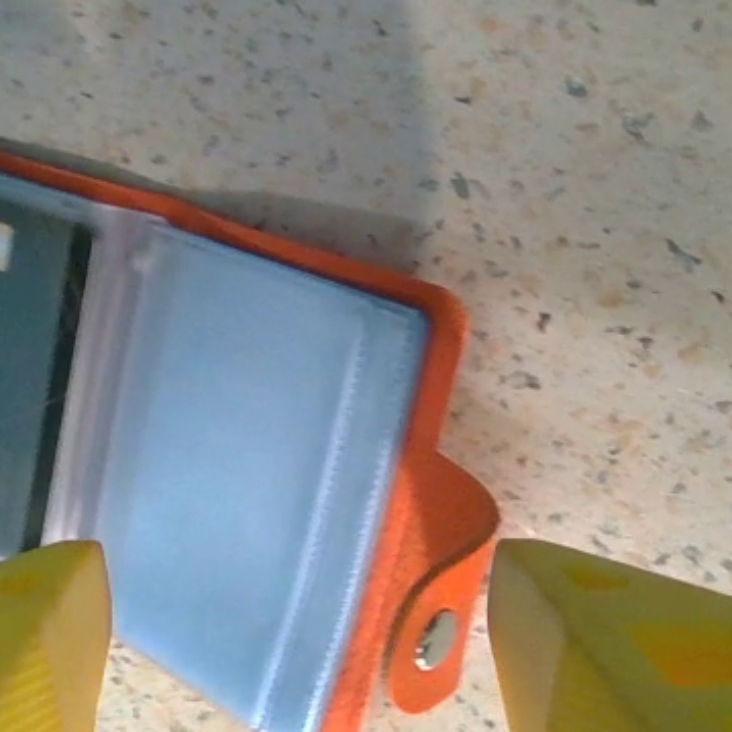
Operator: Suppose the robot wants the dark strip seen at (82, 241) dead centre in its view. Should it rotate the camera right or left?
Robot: left
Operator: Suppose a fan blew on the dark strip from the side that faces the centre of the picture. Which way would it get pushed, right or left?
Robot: left
